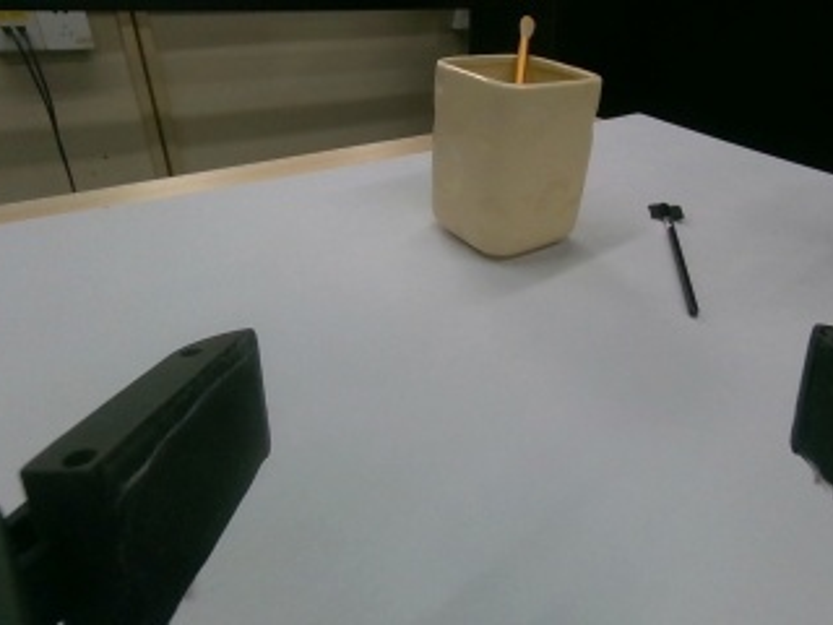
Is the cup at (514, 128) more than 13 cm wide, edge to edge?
no

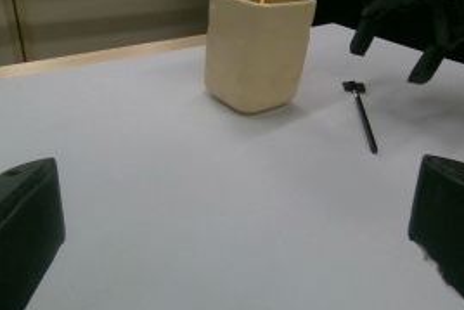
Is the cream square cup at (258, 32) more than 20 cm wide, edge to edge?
no

